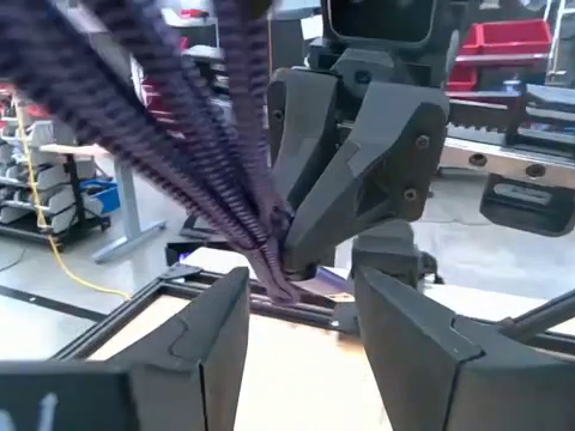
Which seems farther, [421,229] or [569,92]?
[421,229]

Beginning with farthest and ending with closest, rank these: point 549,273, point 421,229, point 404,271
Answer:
1. point 421,229
2. point 549,273
3. point 404,271

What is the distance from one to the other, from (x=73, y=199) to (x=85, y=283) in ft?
2.64

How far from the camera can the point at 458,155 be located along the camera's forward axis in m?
0.16

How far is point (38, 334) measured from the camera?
1.93 meters

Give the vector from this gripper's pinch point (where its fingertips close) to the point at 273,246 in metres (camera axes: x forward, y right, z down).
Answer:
(0.013, -0.010, -0.010)

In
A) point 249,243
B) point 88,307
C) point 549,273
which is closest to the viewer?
point 249,243

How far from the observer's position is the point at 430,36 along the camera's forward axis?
0.17 meters

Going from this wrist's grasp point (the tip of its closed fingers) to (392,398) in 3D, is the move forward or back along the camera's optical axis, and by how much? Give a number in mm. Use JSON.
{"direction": "back", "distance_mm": 26}

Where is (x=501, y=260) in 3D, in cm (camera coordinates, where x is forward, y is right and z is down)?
(269.7, 145.9, 30.8)

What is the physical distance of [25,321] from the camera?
2.04 m

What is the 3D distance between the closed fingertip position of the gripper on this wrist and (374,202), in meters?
0.07

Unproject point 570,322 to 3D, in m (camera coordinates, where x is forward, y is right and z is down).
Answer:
(0.581, 0.415, 0.158)

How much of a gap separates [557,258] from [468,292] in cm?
259.8

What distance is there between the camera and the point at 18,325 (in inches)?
78.85

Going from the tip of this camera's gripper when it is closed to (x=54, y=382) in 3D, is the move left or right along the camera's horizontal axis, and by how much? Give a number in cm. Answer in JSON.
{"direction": "left", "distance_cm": 2.7}

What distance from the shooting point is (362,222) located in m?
0.15

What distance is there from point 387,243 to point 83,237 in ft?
10.26

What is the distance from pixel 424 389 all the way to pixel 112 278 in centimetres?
274.3

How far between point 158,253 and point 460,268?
6.974 ft

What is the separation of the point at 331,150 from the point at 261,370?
0.41 meters

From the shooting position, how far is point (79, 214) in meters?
2.97

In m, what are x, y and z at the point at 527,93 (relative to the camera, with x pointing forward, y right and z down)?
(0.148, 0.090, -0.045)

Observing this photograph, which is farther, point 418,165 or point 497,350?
point 418,165

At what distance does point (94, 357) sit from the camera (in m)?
0.52

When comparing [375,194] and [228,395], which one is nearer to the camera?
[228,395]

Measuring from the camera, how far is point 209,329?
6.8 cm
